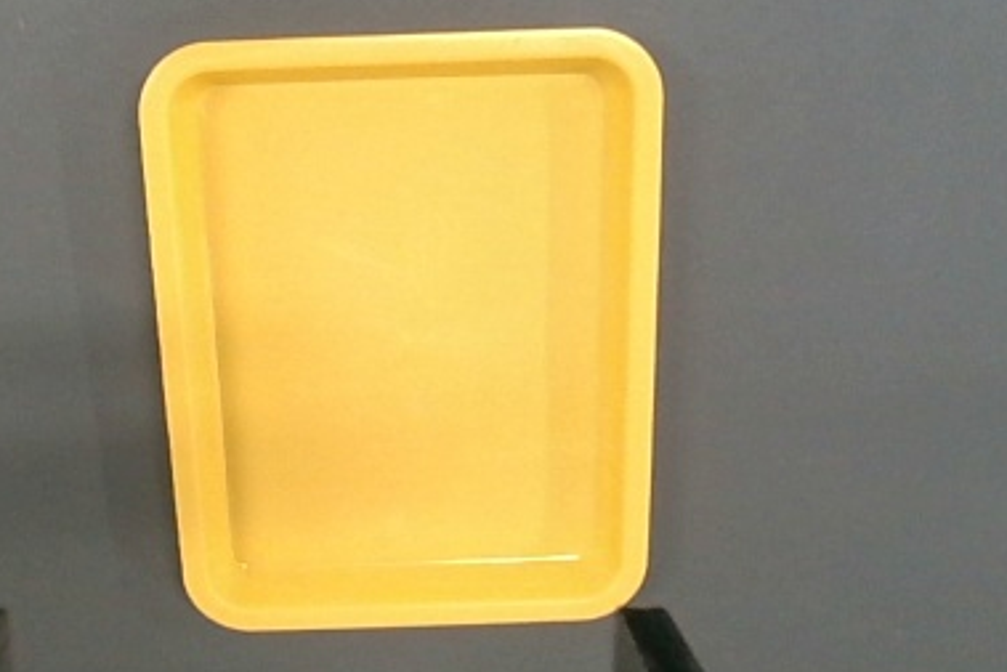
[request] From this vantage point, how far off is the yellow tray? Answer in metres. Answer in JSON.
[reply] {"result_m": 0.562}
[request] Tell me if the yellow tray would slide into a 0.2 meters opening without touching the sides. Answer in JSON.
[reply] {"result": false}
